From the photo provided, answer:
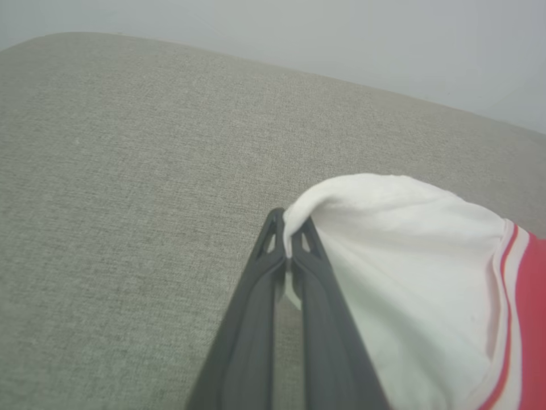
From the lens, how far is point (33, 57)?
1.025 feet

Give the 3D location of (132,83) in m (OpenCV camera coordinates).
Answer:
(-0.141, -0.122, 0.286)

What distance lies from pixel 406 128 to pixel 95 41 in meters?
0.40

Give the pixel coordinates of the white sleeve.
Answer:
[391, 250]

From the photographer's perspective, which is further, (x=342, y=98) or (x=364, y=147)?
(x=342, y=98)

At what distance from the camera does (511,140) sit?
13.18 inches

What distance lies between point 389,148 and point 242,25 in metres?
0.41

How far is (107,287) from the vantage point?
15.5 cm

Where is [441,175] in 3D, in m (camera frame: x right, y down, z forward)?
(0.161, -0.028, 0.250)

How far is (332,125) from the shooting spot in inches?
11.09

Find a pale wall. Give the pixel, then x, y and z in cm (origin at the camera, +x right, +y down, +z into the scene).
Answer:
(391, 45), at (22.4, -30.3, 49.3)

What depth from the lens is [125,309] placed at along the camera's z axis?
15.0 cm

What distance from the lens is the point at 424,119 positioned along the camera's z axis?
32.9cm

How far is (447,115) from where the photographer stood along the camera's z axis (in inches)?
13.95

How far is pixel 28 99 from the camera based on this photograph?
251mm

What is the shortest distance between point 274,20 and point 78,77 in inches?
14.08

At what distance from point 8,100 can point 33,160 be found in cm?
9.8

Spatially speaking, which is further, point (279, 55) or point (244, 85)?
point (279, 55)

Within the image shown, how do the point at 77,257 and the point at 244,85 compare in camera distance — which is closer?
the point at 77,257
